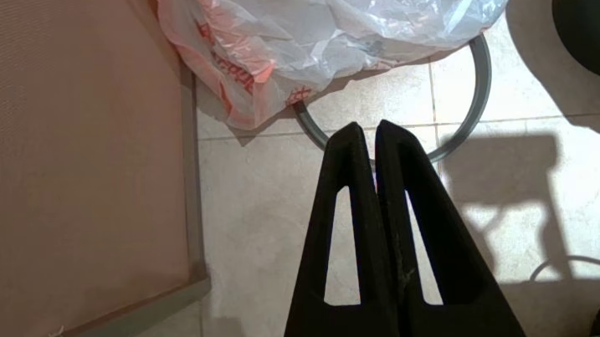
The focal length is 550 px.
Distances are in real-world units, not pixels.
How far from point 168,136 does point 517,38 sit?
45.2 cm

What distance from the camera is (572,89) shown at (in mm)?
680

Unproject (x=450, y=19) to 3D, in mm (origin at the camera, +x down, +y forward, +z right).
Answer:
(-171, 620, 171)

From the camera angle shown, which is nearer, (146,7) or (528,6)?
(146,7)

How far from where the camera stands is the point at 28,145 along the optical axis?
0.350 meters

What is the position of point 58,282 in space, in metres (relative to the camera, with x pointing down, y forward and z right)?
(0.078, 0.383, -0.168)

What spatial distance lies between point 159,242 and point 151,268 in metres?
0.030

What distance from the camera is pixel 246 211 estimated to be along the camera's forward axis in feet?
2.243

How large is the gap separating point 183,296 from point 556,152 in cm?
47.6

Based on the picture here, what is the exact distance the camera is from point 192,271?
643 mm

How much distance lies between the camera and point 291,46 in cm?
53.5

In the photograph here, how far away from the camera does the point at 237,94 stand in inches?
22.69

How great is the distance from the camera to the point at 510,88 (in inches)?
26.90

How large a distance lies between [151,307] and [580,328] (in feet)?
1.632

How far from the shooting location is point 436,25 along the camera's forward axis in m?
0.614

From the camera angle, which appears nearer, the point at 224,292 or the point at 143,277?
the point at 143,277

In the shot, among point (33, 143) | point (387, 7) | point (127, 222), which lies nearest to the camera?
point (33, 143)

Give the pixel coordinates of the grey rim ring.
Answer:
[475, 100]
